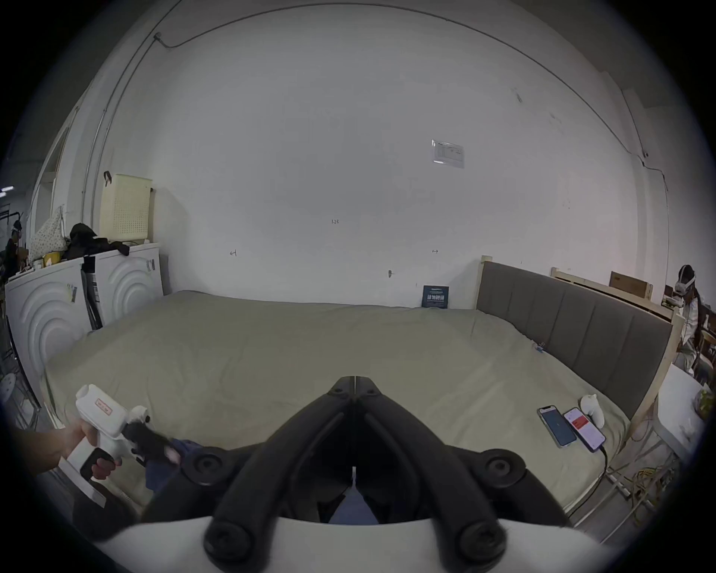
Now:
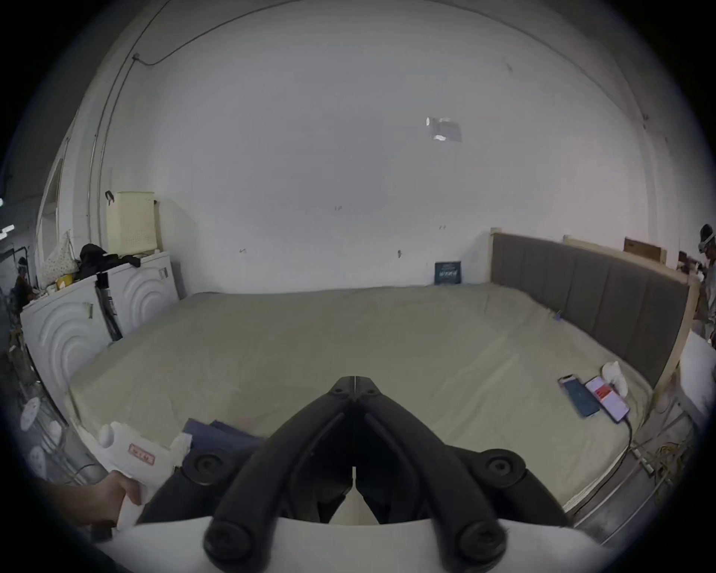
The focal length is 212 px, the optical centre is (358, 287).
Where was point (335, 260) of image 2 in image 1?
[326, 273]
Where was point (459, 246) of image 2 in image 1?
[449, 271]
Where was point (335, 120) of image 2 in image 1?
[342, 133]
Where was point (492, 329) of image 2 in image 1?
[477, 356]
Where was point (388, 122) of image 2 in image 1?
[393, 142]
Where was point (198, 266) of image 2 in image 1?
[187, 262]
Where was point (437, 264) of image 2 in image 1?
[426, 287]
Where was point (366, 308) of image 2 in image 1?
[353, 325]
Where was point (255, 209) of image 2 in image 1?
[251, 212]
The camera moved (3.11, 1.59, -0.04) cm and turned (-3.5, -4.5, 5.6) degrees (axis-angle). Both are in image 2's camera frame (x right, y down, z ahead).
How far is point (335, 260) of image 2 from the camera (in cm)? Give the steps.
In image 1: (326, 273)
Lens distortion: small
With the camera's turn undone = (326, 273) rotated by (3.5, 4.5, -5.6) degrees = (341, 263)
Parallax in x = 341 - 335 = 6 px, too small to triangulate
Depth ≈ 122.1 cm
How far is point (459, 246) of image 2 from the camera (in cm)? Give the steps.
In image 1: (449, 271)
Lens distortion: too large to triangulate
Depth ≈ 118.6 cm
